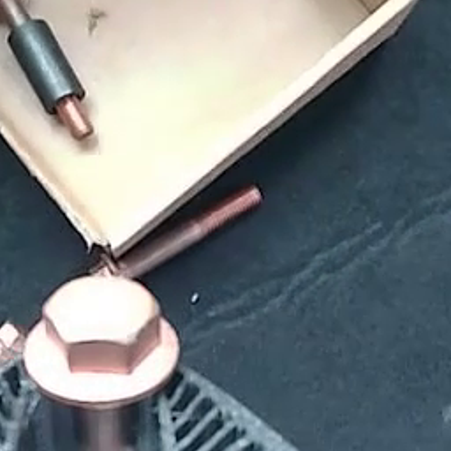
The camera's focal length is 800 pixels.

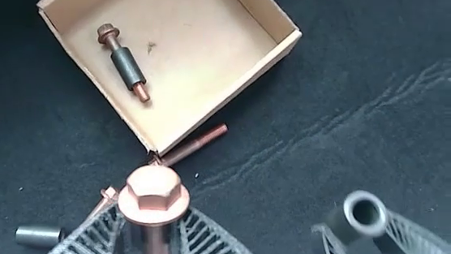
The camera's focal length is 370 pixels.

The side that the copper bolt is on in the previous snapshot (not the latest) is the left.
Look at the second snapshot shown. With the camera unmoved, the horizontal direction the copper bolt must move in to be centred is right.
